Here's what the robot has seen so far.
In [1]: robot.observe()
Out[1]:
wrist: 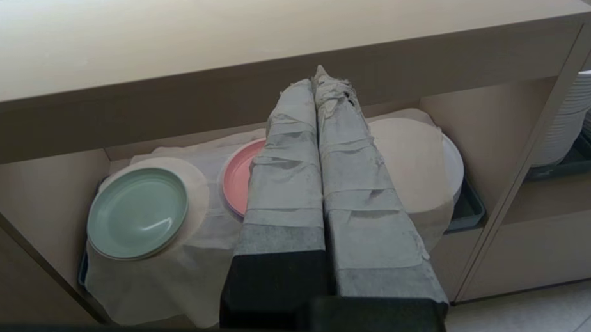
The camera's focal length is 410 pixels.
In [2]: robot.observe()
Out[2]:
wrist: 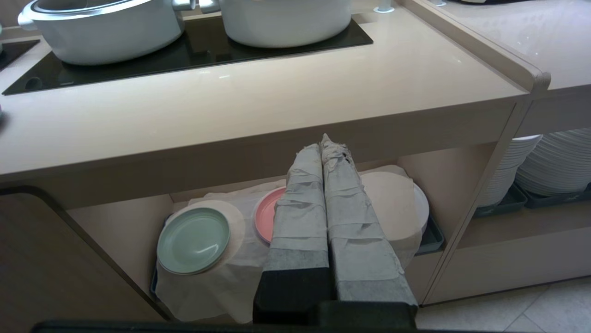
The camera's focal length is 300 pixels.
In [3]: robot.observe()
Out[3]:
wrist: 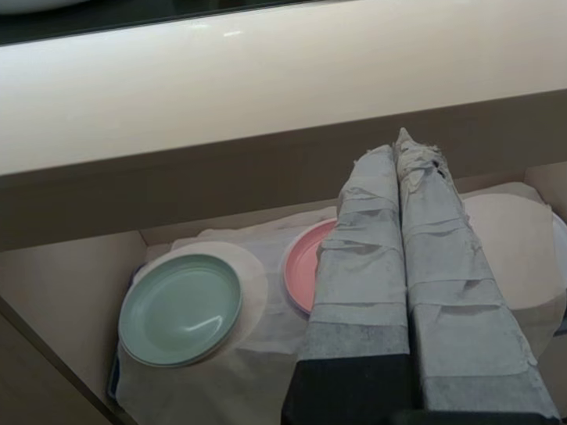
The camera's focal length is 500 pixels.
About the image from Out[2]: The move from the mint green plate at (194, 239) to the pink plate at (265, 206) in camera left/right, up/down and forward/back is 18.5 cm to the right, 8.2 cm up and 5.5 cm forward.
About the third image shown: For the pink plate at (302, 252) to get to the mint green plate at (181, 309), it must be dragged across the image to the left.
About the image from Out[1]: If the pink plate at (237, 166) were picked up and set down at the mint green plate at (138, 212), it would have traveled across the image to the left.
